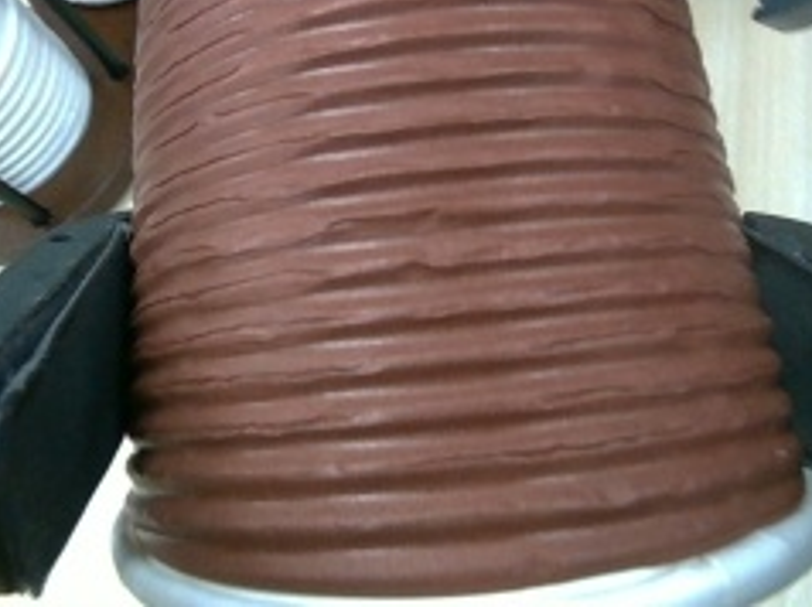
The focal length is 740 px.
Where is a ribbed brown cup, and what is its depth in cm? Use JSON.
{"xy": [462, 404], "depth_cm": 5.8}
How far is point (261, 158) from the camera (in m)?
0.07
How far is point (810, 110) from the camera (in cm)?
23.4
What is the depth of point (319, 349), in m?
0.06
